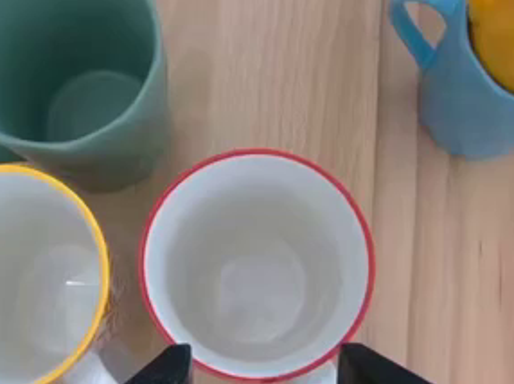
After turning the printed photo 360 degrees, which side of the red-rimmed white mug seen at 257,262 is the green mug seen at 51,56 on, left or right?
Left
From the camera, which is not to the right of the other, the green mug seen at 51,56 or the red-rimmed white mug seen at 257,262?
The green mug
